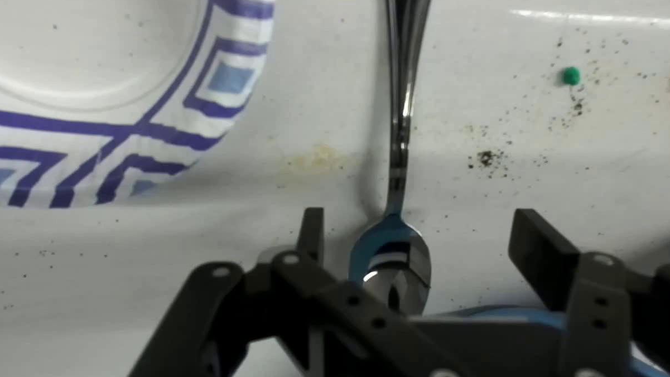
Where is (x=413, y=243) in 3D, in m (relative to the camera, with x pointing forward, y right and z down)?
(0.197, 0.038, 0.027)

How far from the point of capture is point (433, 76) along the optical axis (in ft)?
0.54

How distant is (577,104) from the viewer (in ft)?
0.57

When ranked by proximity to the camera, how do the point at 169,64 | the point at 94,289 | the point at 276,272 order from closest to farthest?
the point at 276,272
the point at 169,64
the point at 94,289

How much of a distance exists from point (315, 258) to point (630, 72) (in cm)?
15.4

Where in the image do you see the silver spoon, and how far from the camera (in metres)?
[394,249], 0.194 metres

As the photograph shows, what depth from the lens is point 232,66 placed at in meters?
0.12

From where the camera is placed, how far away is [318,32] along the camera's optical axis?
0.15 m

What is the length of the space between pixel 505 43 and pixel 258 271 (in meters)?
0.13

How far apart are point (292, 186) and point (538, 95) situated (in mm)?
113

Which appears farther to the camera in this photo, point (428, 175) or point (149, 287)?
point (149, 287)

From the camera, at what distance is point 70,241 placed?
0.19 metres

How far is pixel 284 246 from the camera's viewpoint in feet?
0.66

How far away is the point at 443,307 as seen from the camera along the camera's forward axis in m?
0.23

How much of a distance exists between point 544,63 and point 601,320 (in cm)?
11.5

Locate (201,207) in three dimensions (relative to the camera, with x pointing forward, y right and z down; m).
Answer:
(0.186, -0.060, 0.008)

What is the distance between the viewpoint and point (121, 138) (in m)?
0.14

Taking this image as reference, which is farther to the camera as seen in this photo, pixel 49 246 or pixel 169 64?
pixel 49 246
